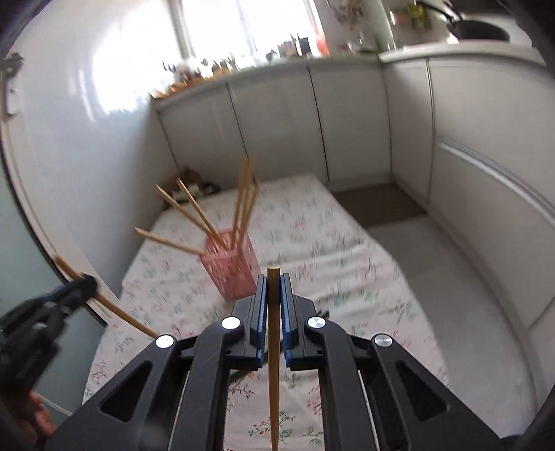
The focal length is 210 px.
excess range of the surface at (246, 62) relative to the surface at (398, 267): 88cm
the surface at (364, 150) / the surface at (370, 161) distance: 8cm
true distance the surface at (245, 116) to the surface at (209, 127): 19cm
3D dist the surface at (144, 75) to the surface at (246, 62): 79cm
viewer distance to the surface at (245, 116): 92cm
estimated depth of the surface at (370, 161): 106cm
